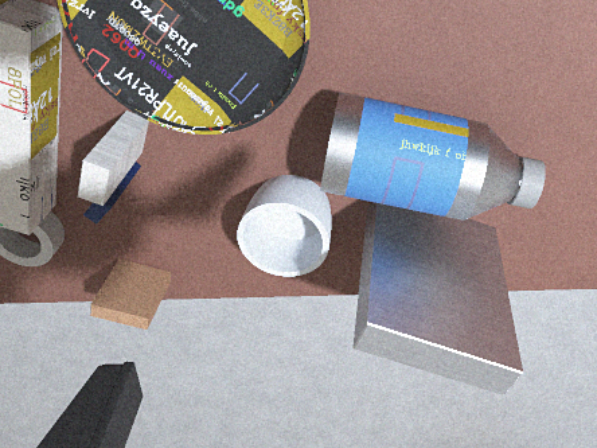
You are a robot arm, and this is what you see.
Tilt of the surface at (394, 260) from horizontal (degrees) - 90 deg
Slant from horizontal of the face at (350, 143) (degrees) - 32 deg
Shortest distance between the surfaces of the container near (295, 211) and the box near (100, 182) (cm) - 7.8 centimeters
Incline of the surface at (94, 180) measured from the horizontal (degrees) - 0 deg
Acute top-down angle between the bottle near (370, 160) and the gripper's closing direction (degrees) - 10 deg
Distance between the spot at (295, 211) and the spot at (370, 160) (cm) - 10.5 centimeters
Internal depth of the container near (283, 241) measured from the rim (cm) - 3.4 centimeters
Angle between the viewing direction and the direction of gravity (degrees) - 37 deg
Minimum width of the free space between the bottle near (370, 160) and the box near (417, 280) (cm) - 1.2 centimeters
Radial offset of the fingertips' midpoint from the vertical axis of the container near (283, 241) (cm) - 16.5 centimeters
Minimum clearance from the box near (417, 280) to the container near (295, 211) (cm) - 2.3 centimeters
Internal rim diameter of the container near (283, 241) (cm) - 5.3 centimeters
